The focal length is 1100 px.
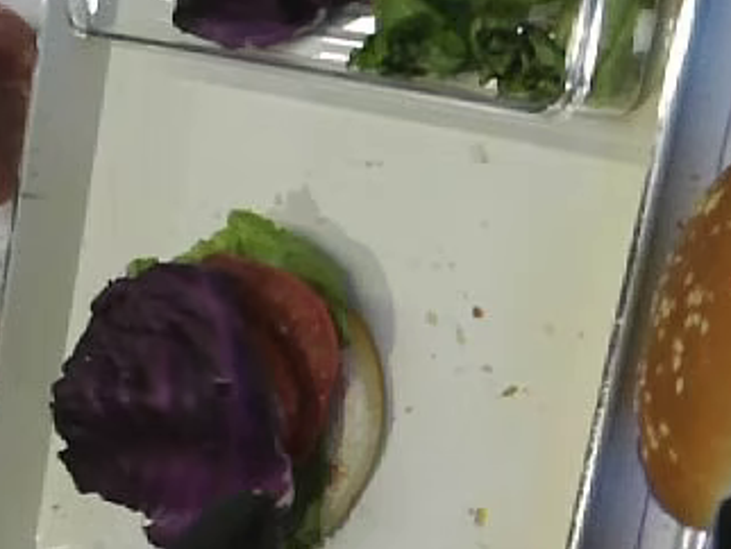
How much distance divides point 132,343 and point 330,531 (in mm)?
89

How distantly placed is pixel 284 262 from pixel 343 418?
0.05m

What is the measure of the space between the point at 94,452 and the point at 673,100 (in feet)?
0.70

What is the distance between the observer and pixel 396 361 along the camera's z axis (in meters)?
0.36

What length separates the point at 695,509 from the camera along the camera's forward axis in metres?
0.21

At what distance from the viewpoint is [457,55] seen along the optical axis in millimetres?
325

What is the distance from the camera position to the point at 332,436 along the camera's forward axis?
1.157 feet

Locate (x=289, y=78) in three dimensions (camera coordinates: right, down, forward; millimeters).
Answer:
(-26, -67, 385)

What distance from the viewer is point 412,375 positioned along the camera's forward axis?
353mm

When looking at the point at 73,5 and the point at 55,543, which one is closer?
the point at 73,5

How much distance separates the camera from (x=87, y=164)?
1.462ft

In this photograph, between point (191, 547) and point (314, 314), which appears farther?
point (314, 314)

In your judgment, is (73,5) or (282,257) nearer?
(282,257)

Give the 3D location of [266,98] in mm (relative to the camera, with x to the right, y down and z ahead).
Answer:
(-34, -61, 391)

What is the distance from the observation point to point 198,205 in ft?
1.35

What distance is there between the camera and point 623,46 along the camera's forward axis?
0.28m

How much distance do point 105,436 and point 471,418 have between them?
0.12m

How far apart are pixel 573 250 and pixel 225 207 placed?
14.0cm

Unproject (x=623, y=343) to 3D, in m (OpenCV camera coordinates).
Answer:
(0.069, 0.019, 0.291)

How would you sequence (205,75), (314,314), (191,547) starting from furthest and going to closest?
(205,75) > (314,314) > (191,547)

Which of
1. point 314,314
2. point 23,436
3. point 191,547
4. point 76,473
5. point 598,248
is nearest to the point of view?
point 191,547

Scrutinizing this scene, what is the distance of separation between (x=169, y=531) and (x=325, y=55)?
16.2 centimetres

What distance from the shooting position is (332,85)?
373 mm
